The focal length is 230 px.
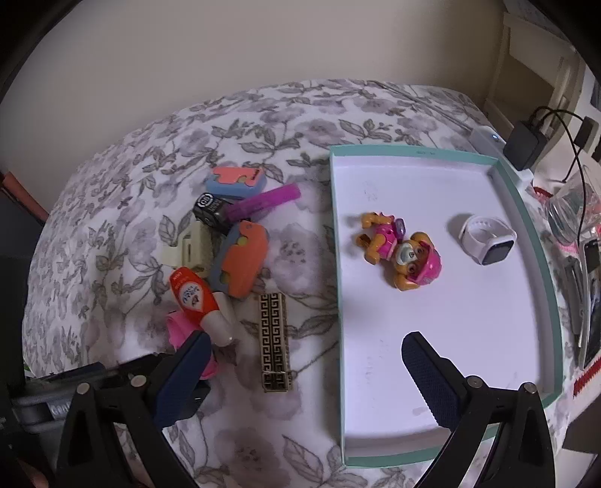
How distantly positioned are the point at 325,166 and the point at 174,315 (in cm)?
22.7

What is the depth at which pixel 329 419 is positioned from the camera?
0.154 meters

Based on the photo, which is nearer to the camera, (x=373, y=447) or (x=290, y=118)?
(x=373, y=447)

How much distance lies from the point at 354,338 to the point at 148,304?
8.69 inches

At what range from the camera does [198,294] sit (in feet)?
0.534

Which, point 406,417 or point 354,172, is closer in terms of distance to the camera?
point 406,417

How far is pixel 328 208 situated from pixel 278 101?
0.276 m

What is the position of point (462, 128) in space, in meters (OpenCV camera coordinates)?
(0.266, -0.230, 0.270)

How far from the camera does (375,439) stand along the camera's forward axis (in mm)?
139

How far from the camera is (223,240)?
235mm

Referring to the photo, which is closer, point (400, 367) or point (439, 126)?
point (400, 367)

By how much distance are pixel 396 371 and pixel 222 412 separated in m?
0.152

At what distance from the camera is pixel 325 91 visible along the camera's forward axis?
344 millimetres

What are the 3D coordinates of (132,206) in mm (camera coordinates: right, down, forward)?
(-280, -95, 291)

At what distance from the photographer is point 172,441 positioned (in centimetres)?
15.1

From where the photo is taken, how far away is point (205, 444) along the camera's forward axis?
150 millimetres

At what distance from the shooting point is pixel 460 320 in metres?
0.166
